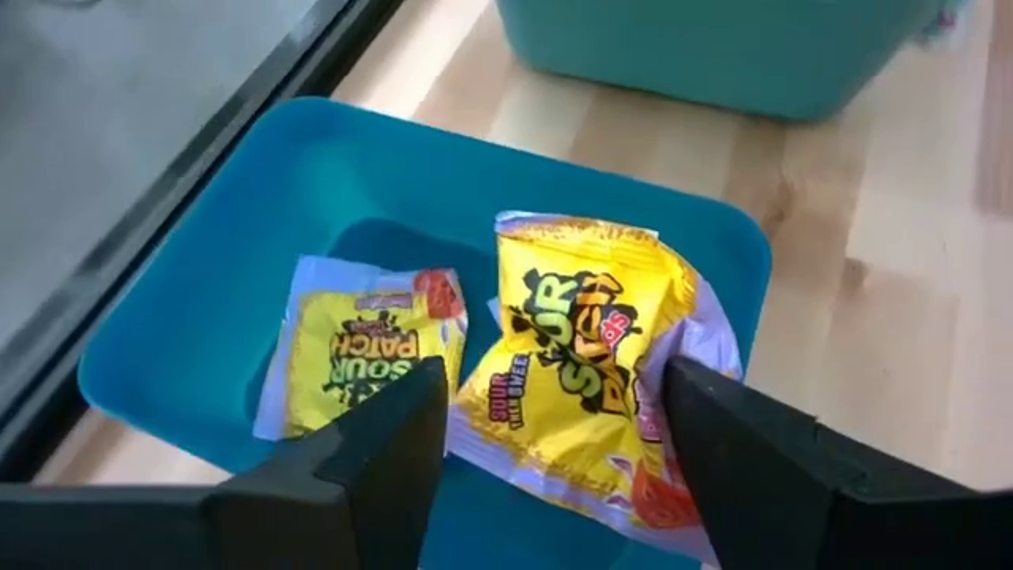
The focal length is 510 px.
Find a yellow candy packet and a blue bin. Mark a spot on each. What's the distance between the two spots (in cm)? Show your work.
Yellow candy packet: at (610, 306), depth ≈ 11.0 cm
Blue bin: at (779, 57), depth ≈ 21.0 cm
Gap across the image ≈ 13.4 cm
Depth gap = 21.0 − 11.0 = 10.0 cm
Straight-line distance = √(gap across the image² + depth gap²) = √(13.4² + 10.0²) = 16.7 cm
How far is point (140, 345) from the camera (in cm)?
16.5
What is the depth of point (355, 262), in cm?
23.3
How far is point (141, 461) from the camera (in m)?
0.206
